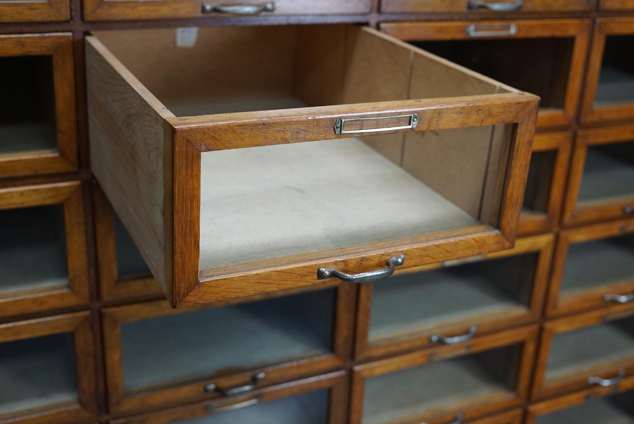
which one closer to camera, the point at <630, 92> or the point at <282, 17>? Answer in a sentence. The point at <282, 17> sits closer.
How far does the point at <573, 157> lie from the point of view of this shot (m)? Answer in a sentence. I'd estimate 1.90 meters.
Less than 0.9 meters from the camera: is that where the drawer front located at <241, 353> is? no
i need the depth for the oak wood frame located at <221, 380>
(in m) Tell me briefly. 1.76 meters.
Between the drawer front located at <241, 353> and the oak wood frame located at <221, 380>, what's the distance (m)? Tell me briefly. Roughly 0.06 meters in a straight line.
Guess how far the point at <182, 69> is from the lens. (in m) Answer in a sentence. I'd estimate 1.77 meters.
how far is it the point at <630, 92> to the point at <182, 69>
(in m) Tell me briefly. Roughly 0.80 meters in a straight line.
